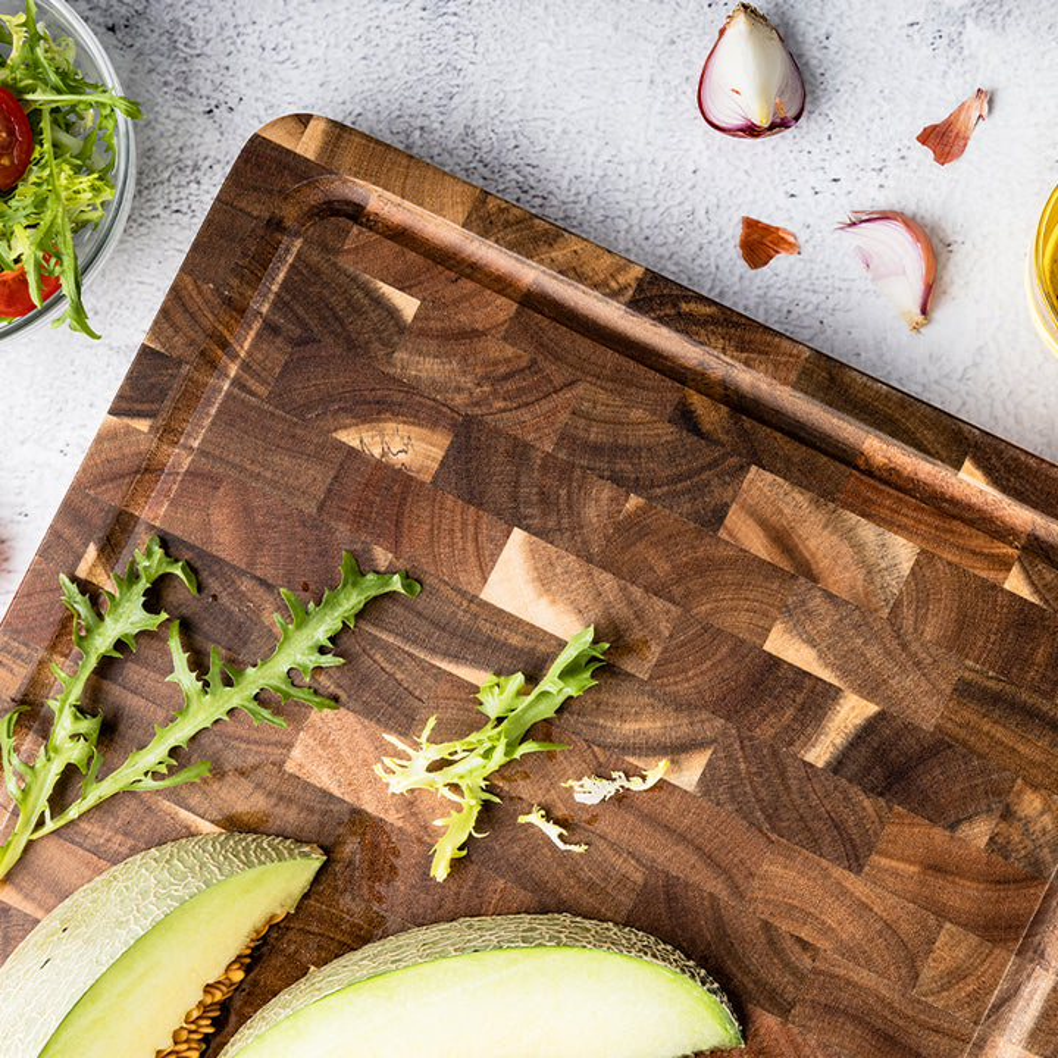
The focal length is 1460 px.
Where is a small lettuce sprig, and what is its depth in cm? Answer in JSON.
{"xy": [490, 744], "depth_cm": 42.2}
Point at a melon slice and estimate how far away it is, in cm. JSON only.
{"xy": [498, 998], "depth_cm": 40.9}
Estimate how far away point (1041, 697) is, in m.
0.423
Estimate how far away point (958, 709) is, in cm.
42.6
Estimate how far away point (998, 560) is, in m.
0.426
